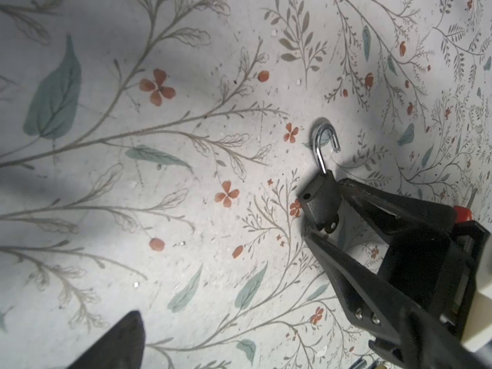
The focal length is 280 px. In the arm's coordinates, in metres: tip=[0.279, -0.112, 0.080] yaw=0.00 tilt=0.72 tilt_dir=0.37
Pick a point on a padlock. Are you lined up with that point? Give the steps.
Padlock: at (319, 198)
Spot straight below the gripper: (187, 247)
Error right in the image: about 0.093 m
Error up in the image: about 0.008 m
Image right, in the arm's axes = (cos(yaw), sin(yaw)) = (cos(0.00), sin(0.00)) = (1.000, 0.000)
Image up, in the arm's axes = (-sin(yaw), cos(yaw)) = (0.000, 1.000)
Move = error right * image right + error up * image up = 0.093 * (1.000, 0.000) + 0.008 * (0.000, 1.000) = (0.093, 0.008) m
Target = tip + move = (0.279, -0.112) + (0.093, 0.008) = (0.372, -0.104) m
Distance to move = sqrt(0.093^2 + 0.008^2) = 0.093 m
Lined up (within 0.02 m)? 0.093 >= 0.02, so no
